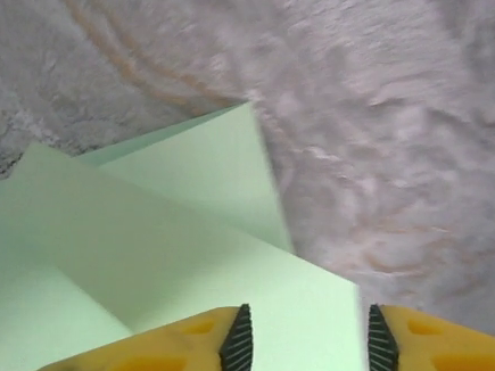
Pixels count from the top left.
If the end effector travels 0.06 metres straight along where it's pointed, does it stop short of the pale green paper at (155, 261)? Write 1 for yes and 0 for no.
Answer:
0
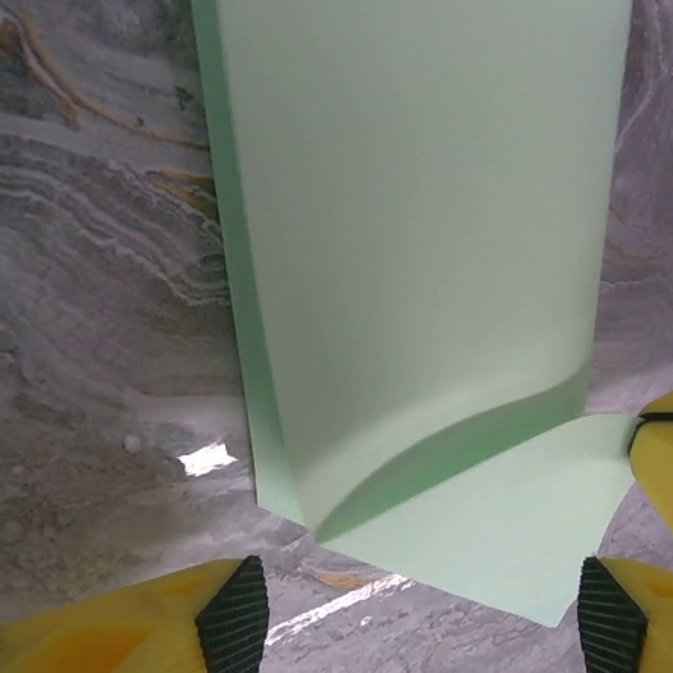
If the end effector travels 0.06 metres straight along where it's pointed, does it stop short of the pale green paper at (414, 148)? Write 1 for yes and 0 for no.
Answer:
0
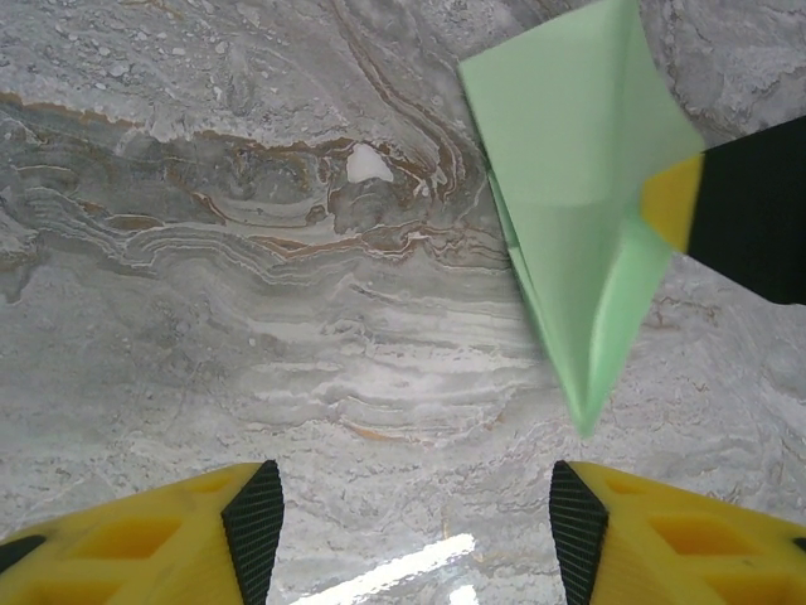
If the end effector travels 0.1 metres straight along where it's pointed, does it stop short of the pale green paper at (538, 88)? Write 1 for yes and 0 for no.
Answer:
1
